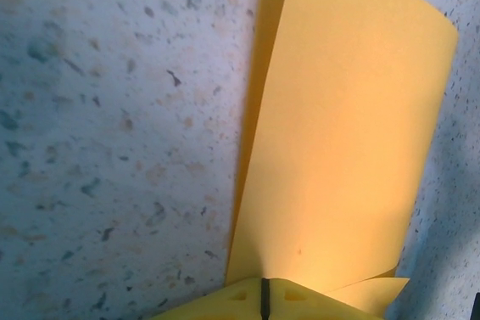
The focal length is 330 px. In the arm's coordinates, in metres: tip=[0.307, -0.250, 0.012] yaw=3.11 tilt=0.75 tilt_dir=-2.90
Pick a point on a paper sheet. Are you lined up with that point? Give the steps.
Paper sheet: at (358, 72)
Going straight down, the gripper lands at: (260, 290)
Error right in the image ≈ 0.034 m
Error up in the image ≈ 0.060 m
Image right, in the arm's axes = (cos(yaw), sin(yaw)) = (cos(3.11), sin(3.11)) = (-1.000, 0.032)
Image up, in the arm's axes = (-sin(yaw), cos(yaw)) = (-0.032, -1.000)
Move = error right × image right + error up × image up = 0.034 × (-1.000, 0.032) + 0.060 × (-0.032, -1.000) = (-0.036, -0.059) m
New position = tip + move = (0.307, -0.250) + (-0.036, -0.059) = (0.271, -0.309) m
Length of the move = √((-0.036)² + (-0.059)²) = 0.069 m
Lined up (within 0.02 m)? 0.069 ≥ 0.02, so no
